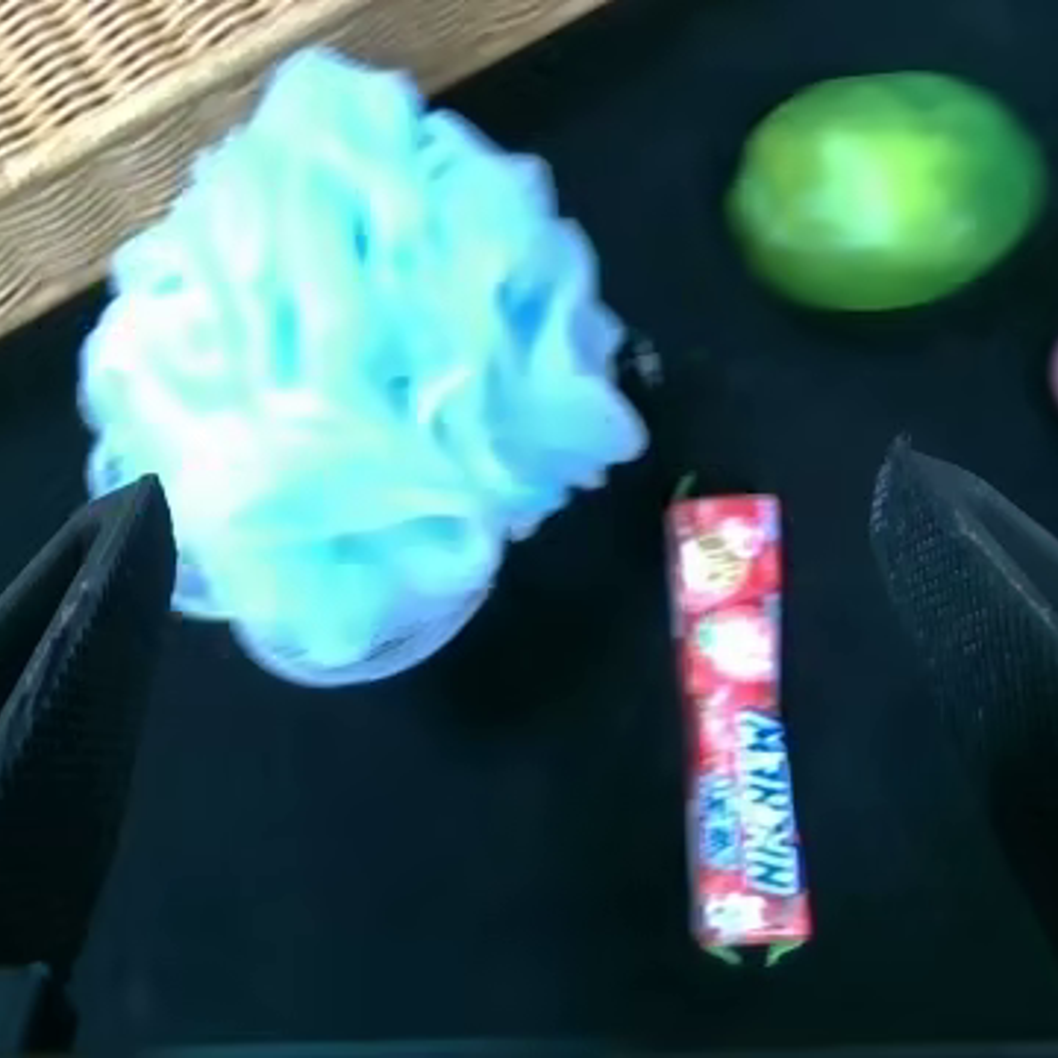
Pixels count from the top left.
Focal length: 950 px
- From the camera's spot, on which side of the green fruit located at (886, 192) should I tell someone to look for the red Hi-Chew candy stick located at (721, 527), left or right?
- Left
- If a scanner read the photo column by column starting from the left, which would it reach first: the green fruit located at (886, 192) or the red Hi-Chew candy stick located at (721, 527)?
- The red Hi-Chew candy stick
